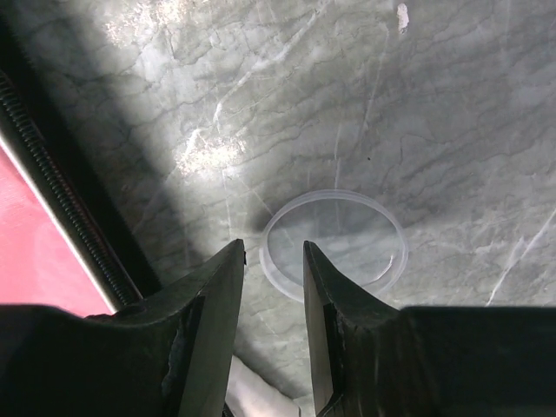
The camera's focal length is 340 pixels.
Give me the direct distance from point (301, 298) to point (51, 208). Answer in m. 0.121 m
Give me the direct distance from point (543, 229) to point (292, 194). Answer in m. 0.111 m
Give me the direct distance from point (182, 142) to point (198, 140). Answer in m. 0.007 m
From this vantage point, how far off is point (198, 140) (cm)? 13.9 cm
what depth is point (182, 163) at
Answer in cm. 14.5 cm
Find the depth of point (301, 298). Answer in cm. 18.3 cm
